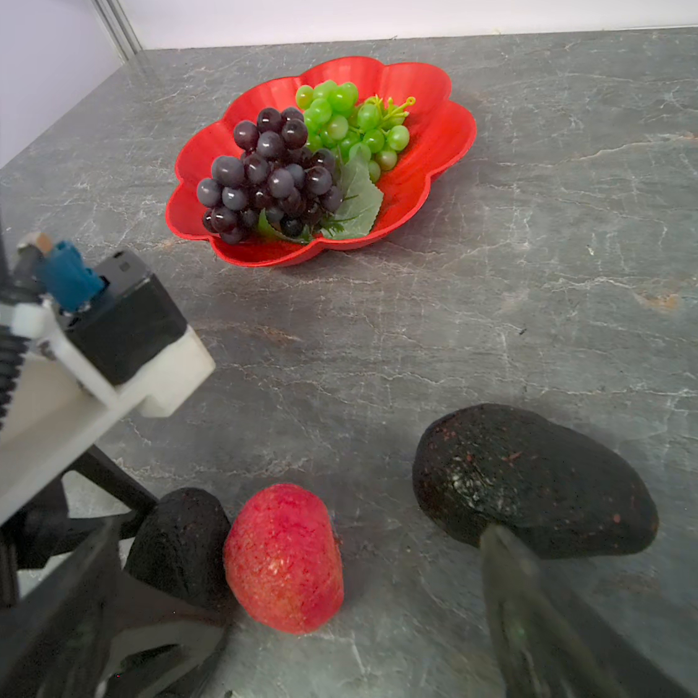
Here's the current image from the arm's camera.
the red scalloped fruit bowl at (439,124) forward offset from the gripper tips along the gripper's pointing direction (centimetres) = 30
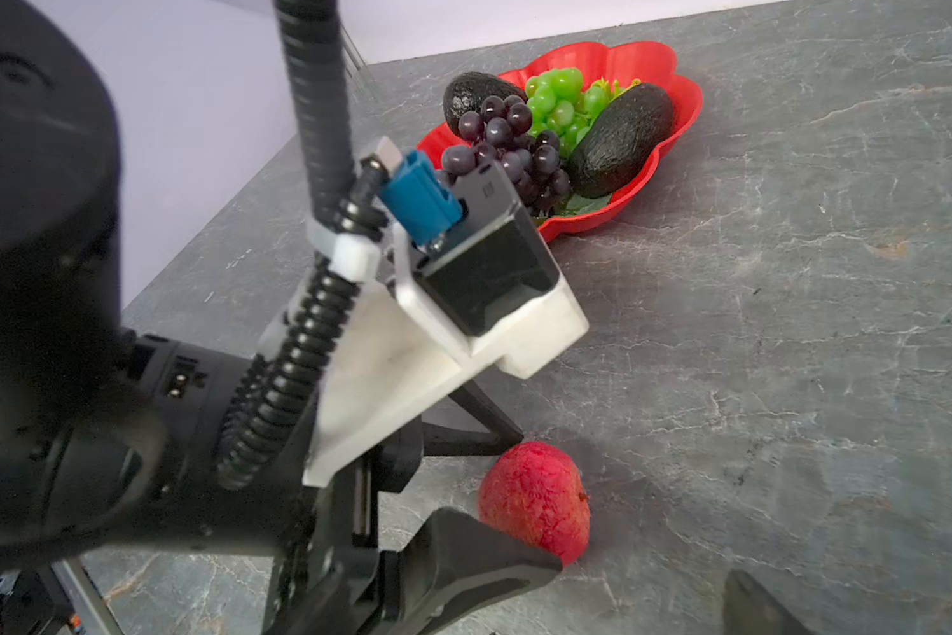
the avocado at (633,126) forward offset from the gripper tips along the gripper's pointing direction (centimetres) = 28
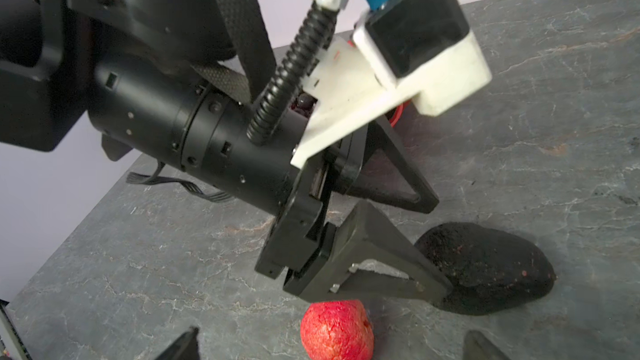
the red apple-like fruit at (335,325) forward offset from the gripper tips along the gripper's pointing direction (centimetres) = 8
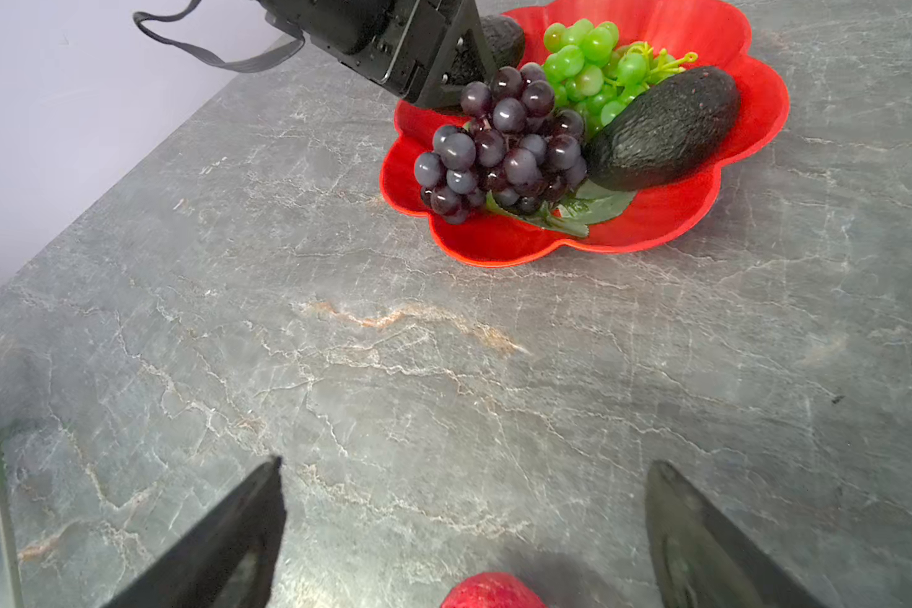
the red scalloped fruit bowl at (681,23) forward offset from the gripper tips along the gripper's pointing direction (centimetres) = 26
